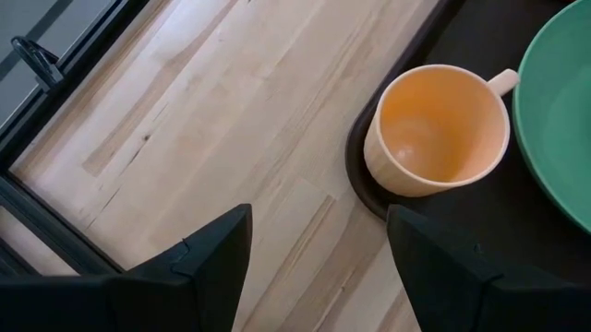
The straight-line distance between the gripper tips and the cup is 21 cm.
